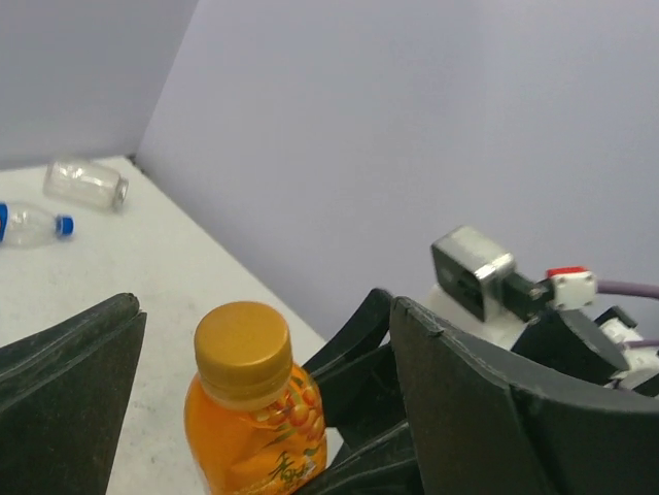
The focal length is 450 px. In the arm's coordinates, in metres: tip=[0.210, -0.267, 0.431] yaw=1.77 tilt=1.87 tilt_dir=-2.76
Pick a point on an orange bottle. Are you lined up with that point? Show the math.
Orange bottle: at (252, 406)
Going straight down, the gripper lands at: (216, 371)
Gap right in the image ≈ 0.022 m
Gap up in the image ≈ 0.002 m
Image right, in the arm's axes = (cos(yaw), sin(yaw)) = (cos(1.77), sin(1.77)) = (-0.198, 0.980)
Image up, in the arm's axes = (-sin(yaw), cos(yaw)) = (-0.980, -0.198)
Move = gap right · image right + gap up · image up = 0.022 · (-0.198, 0.980) + 0.002 · (-0.980, -0.198) = (-0.006, 0.021) m
New position = tip + move = (0.210, -0.267) + (-0.006, 0.021) = (0.204, -0.246) m
Distance to move = √((-0.006)² + 0.021²) = 0.022 m
Lined up (within 0.02 m)? 0.022 ≥ 0.02, so no
